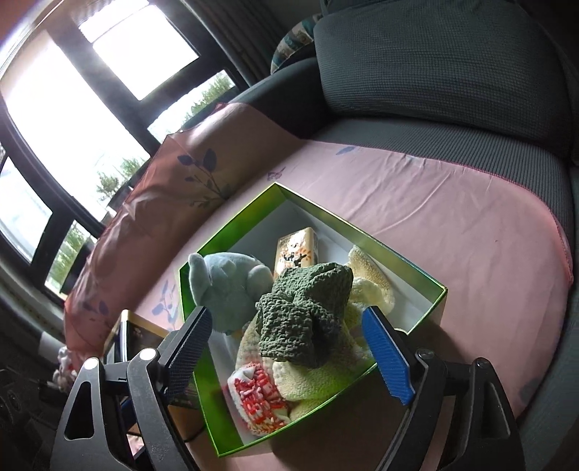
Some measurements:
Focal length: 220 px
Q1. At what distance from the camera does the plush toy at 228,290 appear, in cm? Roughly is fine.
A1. 23 cm

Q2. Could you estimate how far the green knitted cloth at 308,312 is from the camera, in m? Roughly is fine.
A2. 0.12 m

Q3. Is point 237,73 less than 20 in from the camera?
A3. Nope

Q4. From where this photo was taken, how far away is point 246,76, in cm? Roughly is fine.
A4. 86 cm

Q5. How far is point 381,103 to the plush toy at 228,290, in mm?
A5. 507 mm

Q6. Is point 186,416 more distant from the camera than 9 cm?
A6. Yep

